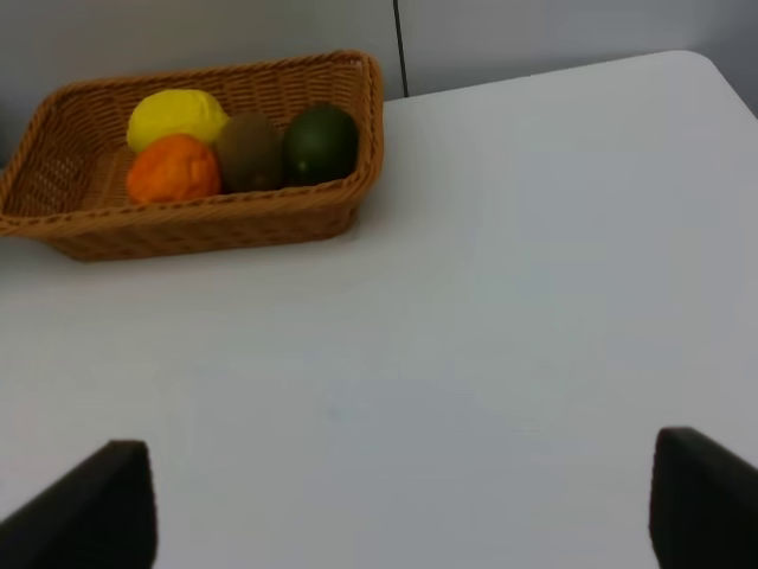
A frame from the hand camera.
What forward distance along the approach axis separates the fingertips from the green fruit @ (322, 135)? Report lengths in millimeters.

approx. 431 mm

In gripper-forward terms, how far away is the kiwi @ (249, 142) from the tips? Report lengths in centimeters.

approx. 42.7 cm

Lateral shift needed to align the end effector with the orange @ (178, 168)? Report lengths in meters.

0.145 m left

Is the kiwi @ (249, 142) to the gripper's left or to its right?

left

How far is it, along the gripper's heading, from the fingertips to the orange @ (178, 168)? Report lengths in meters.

approx. 0.407 m

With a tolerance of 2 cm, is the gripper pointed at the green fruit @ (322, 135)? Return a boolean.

false

